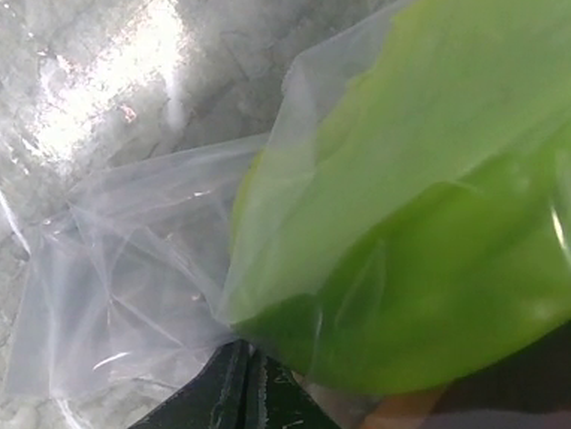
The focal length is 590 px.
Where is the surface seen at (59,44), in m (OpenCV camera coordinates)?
(-0.047, -0.035, 0.125)

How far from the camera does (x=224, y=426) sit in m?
0.08

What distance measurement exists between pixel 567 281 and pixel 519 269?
13 mm

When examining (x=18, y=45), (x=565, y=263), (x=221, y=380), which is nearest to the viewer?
(x=221, y=380)

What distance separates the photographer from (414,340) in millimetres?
150

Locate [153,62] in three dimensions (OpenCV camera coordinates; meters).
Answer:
(-0.028, -0.032, 0.127)

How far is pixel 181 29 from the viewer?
0.13m

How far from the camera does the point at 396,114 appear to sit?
5.30 inches

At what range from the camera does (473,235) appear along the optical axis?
14.3cm

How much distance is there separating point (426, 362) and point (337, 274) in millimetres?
35

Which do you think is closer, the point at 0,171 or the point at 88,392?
the point at 0,171

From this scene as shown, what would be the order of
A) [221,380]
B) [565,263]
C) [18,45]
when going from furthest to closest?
[565,263], [18,45], [221,380]

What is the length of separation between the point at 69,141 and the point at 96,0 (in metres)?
0.03

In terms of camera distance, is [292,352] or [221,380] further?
[292,352]

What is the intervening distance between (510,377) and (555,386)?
0.044 feet

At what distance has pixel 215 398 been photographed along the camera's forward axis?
0.312ft

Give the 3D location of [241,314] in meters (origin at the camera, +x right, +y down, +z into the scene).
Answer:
(-0.011, 0.025, 0.147)

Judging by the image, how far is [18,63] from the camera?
0.13m

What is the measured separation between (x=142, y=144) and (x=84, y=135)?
0.042 feet

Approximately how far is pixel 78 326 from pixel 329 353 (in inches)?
2.57

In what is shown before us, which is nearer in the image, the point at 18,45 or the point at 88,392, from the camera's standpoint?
the point at 18,45

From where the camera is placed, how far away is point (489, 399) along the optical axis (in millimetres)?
160

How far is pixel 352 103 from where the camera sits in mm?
134
